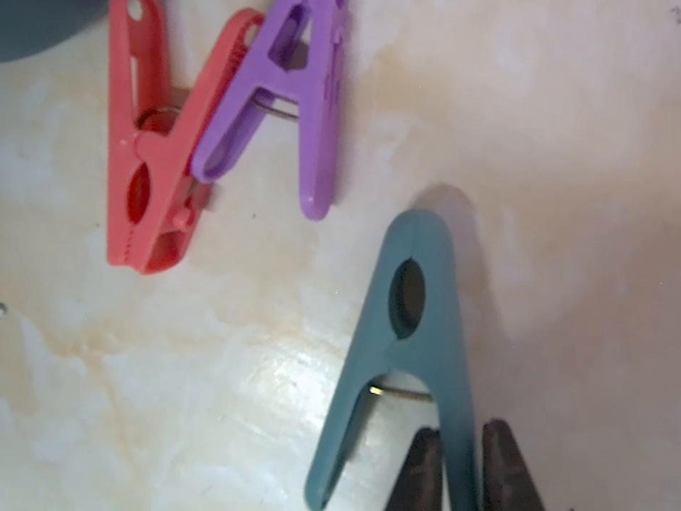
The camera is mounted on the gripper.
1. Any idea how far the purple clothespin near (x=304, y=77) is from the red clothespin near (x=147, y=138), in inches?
Approx. 1.4 in
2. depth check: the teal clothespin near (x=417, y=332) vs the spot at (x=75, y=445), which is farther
The spot at (x=75, y=445)
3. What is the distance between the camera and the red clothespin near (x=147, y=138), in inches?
Approx. 4.4 in
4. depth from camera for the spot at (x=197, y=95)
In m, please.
Approx. 0.107 m
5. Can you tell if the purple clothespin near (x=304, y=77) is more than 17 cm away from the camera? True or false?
False
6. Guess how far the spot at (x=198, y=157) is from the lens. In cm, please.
Approx. 11.0 cm
